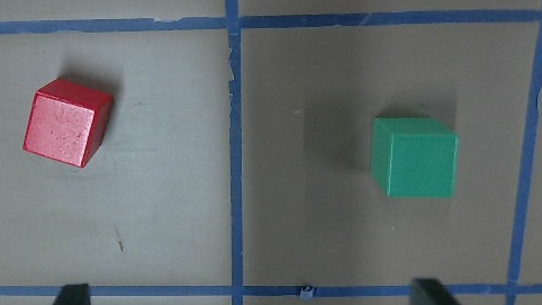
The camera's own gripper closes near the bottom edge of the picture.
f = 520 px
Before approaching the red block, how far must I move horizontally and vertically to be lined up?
0.115 m to the left and 0.025 m up in the gripper's frame.

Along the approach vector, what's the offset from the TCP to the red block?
The red block: 0.227 m.

